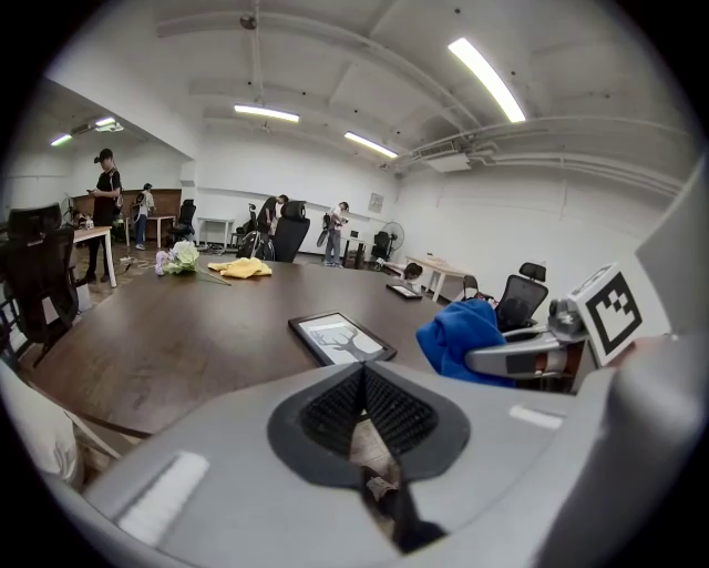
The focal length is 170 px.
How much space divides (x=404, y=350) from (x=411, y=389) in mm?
328

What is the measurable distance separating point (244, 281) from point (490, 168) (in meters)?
4.318

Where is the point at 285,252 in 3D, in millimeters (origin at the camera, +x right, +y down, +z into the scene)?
(-576, -237, 1243)

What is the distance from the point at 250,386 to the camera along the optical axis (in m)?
0.188

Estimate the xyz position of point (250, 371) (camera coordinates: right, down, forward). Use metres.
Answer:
(-0.165, 0.137, 0.212)

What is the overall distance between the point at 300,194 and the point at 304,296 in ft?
14.049

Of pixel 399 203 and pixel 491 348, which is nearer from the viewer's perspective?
pixel 491 348

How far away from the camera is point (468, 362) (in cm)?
15.1

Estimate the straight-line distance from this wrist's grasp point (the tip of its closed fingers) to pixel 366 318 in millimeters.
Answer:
361

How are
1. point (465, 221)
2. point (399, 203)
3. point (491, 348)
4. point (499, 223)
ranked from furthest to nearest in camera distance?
point (399, 203) > point (465, 221) > point (499, 223) > point (491, 348)

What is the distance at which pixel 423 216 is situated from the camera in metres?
4.028

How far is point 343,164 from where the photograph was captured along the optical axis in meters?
3.995

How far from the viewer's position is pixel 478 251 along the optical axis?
2.801m

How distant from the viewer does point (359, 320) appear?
45.0 cm

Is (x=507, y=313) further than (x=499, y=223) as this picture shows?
No

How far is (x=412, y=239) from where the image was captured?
434.7 cm

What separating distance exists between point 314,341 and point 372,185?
5196 millimetres

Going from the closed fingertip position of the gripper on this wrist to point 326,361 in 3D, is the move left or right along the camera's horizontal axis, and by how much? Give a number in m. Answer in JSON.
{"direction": "left", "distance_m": 0.063}

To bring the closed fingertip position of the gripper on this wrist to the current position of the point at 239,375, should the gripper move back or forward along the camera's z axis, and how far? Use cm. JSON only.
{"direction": "forward", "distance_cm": 8.8}

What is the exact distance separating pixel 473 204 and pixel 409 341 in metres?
3.771

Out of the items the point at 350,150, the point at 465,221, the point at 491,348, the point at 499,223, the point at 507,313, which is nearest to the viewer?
the point at 491,348

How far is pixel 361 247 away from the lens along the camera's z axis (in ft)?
14.258

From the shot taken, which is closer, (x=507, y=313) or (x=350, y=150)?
(x=507, y=313)

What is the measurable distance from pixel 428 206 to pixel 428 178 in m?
0.883

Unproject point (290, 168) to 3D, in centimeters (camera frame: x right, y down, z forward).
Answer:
(-168.5, -286.2, 352.4)

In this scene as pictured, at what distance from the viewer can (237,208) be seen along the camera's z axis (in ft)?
11.050

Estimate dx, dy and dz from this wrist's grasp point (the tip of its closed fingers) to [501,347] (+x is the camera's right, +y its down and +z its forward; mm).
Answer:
(140, 14, 24)
